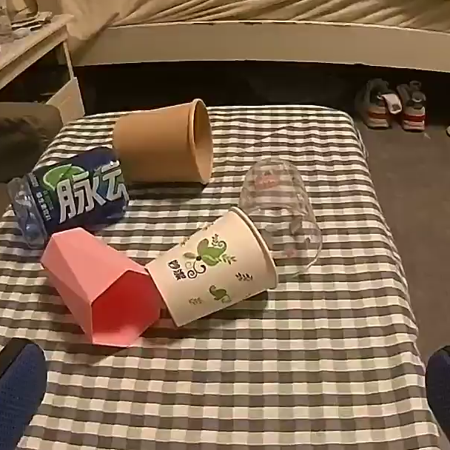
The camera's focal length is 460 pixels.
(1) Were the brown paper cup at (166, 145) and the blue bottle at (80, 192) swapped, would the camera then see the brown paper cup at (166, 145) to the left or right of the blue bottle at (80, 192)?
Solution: left
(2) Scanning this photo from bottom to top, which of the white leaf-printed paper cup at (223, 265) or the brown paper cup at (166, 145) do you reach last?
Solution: the brown paper cup
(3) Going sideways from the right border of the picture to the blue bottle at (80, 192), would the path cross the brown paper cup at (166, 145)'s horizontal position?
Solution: yes
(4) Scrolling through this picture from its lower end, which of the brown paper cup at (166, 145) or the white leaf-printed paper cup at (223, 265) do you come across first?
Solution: the white leaf-printed paper cup
